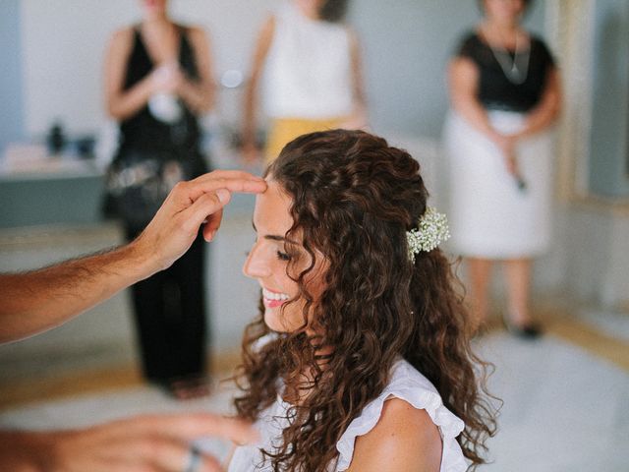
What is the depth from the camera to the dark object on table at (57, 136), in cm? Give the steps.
Edges: (53, 123), (59, 154)
Physical size parallel to the image plane ≈ 15.1 cm
Size in pixels = √((59 - 53)² + (154 - 123)²) = 32 px
Focal length ≈ 790 px
Distance from the camera = focal length × physical size / size in pixels = 790 × 15.1 / 32 = 372.8 cm
